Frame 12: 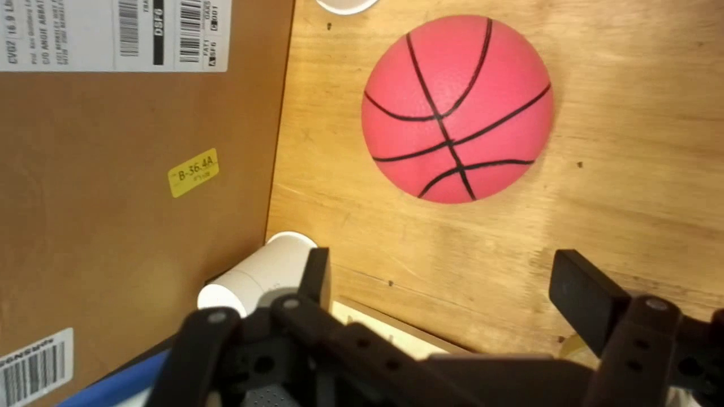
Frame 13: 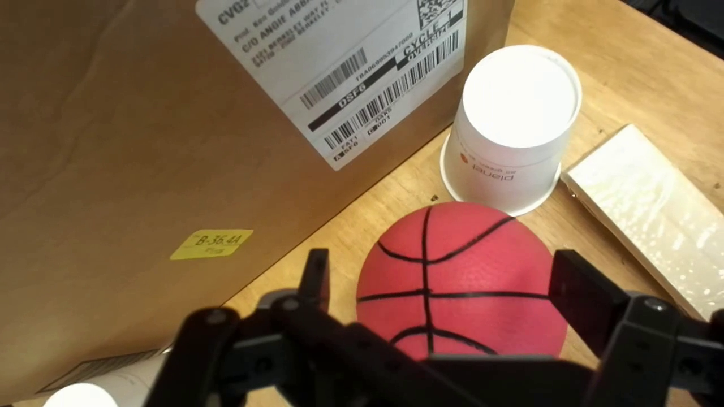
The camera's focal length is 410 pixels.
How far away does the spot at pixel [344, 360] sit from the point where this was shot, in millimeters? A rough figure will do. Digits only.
86
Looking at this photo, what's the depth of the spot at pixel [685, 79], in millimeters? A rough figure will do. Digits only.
306
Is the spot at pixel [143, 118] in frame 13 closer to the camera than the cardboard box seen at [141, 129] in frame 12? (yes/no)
yes
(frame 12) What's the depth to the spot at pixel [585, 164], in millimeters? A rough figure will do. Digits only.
292
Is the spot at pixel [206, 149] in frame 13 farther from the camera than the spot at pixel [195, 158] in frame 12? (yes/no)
no
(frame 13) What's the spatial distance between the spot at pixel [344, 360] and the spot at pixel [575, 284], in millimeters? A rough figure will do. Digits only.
95
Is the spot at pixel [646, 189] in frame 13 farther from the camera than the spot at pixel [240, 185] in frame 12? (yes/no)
no
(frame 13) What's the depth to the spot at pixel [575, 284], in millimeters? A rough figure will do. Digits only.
142
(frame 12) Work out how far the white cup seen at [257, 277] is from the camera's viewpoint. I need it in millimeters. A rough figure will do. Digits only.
370
